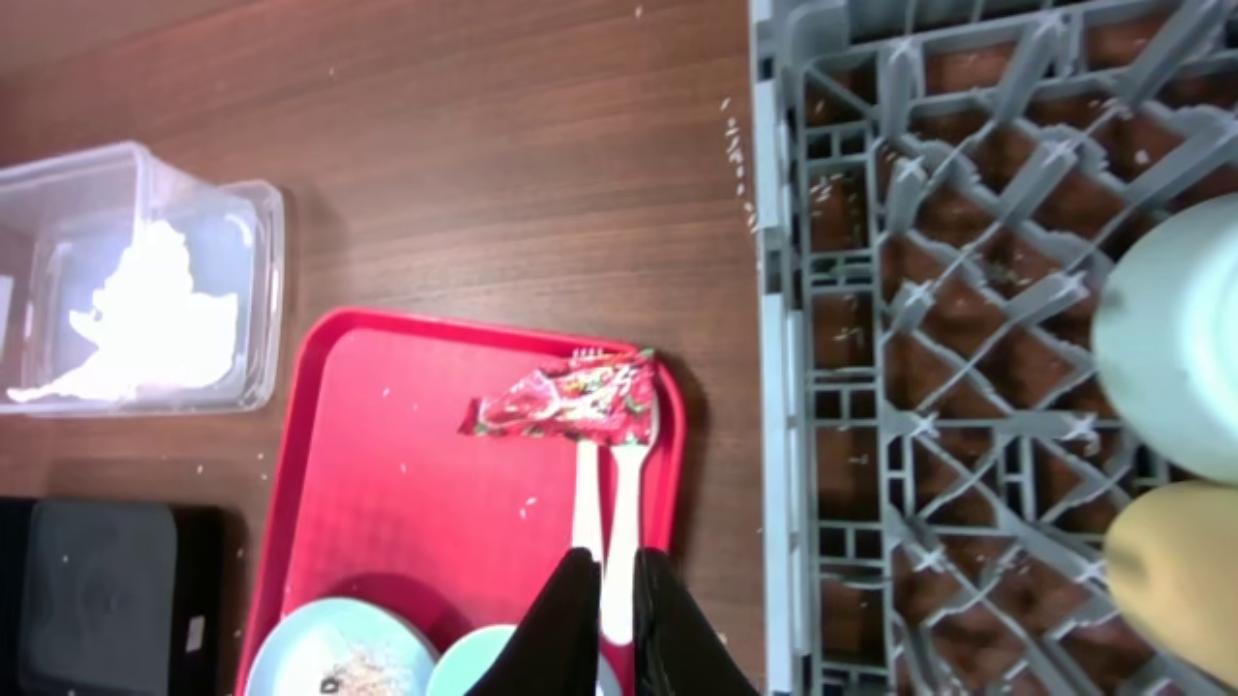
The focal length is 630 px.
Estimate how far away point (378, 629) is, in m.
0.42
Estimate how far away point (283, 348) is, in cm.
48.9
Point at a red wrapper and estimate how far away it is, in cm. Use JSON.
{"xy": [571, 403], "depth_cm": 38.2}
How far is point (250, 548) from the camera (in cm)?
48.0
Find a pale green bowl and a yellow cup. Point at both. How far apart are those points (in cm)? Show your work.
Pale green bowl: pixel (1180, 348), depth: about 21.6 cm
Yellow cup: pixel (1180, 561), depth: about 22.3 cm
Difference in the image plane: about 7.7 cm
Depth difference = 22.3 - 21.6 = 0.7 cm
Distance = sqrt(difference in the image plane^2 + depth difference^2) = sqrt(7.7^2 + 0.7^2) = 7.7 cm
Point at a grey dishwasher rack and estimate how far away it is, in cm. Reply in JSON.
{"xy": [852, 387], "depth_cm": 32.8}
